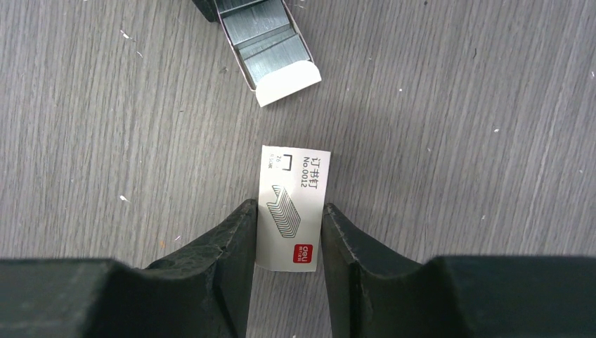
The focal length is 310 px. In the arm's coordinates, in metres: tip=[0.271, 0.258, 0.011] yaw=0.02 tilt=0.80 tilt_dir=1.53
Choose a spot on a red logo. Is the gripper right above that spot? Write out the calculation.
Red logo: at (303, 249)
Where the gripper would land: (288, 209)
Error right in the image ≈ 0.006 m
Error up in the image ≈ -0.014 m
Image right, in the arm's axes = (cos(yaw), sin(yaw)) = (cos(0.02), sin(0.02)) = (1.000, 0.020)
Image up, in the arm's axes = (-sin(yaw), cos(yaw)) = (-0.020, 1.000)
Move = error right * image right + error up * image up = 0.006 * (1.000, 0.020) + (-0.014) * (-0.020, 1.000) = (0.006, -0.014) m
New position = tip + move = (0.271, 0.258) + (0.006, -0.014) = (0.277, 0.244) m
Distance to move = sqrt(0.006^2 + (-0.014)^2) = 0.015 m
Lined up (within 0.02 m)? 0.015 < 0.02, so yes
